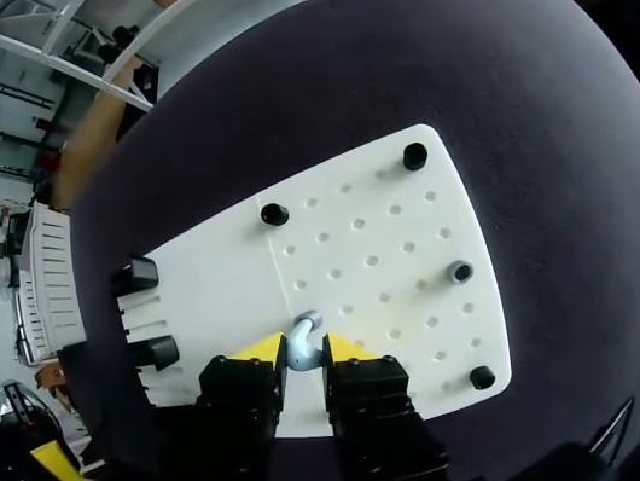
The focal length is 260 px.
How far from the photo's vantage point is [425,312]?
0.383 feet

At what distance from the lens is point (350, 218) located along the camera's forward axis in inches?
5.19

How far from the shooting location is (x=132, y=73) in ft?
3.599

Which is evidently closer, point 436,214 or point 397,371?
point 397,371

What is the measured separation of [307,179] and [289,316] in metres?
0.077

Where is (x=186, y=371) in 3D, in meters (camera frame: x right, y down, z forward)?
(-0.102, 0.101, 0.159)

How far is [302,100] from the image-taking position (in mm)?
154

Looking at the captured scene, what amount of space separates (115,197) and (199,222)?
15.3 cm

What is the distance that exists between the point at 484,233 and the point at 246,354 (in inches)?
5.04

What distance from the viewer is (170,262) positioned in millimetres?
168

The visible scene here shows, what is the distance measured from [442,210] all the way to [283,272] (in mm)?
91

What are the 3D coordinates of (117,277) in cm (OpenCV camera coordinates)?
(-16.5, 3.0, 15.9)

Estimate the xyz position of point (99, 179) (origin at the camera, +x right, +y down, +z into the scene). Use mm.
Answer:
(-291, -83, 237)

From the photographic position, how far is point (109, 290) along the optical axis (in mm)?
209

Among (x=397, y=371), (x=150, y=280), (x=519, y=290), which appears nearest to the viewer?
(x=397, y=371)

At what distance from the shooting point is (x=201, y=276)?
15.8 centimetres

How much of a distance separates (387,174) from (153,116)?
0.246 m

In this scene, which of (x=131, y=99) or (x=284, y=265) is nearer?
(x=284, y=265)

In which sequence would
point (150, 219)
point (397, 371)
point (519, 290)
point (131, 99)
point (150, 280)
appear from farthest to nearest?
point (131, 99) → point (150, 219) → point (150, 280) → point (519, 290) → point (397, 371)

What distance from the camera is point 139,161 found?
0.673 feet

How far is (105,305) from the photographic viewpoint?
21.1 centimetres

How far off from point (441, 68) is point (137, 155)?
28.6 centimetres

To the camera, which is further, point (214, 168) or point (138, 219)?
point (138, 219)
